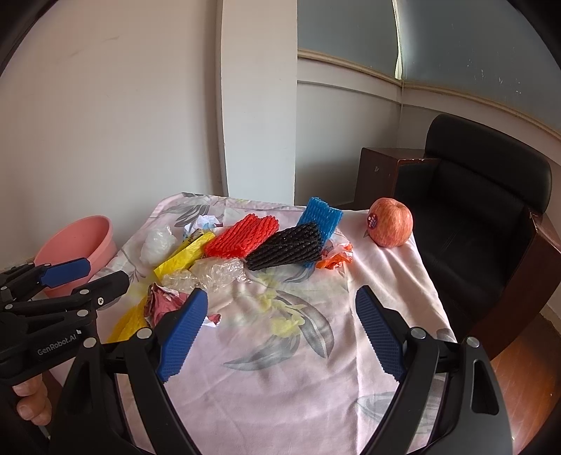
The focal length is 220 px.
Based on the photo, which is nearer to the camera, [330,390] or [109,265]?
[330,390]

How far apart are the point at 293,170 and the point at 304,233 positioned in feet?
1.952

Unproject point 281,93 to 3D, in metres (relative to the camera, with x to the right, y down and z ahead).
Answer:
(-0.001, -0.475, 0.636)

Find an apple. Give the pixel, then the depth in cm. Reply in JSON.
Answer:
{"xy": [391, 222], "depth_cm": 30.1}

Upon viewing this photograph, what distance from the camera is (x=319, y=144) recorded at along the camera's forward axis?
3.583ft

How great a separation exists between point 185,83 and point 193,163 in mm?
310

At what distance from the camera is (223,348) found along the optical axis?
0.190 meters

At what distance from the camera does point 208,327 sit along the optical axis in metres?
0.210

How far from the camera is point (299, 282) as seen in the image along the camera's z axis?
0.901 feet

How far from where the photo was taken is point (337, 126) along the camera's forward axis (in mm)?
1086

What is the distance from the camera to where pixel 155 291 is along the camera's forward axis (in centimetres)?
15.0

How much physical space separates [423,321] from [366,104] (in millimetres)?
1304

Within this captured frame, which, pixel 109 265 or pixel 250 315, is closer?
pixel 250 315

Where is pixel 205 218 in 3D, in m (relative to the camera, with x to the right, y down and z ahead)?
(-0.124, -0.021, 0.335)

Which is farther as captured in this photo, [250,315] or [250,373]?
[250,315]

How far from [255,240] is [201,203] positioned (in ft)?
0.819

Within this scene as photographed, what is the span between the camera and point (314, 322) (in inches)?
8.71

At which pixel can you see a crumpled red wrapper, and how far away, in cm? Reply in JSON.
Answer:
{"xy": [163, 303], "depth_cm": 15.0}

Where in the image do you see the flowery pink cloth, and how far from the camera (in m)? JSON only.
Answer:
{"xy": [281, 385], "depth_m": 0.158}

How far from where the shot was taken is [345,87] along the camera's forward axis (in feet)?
3.090
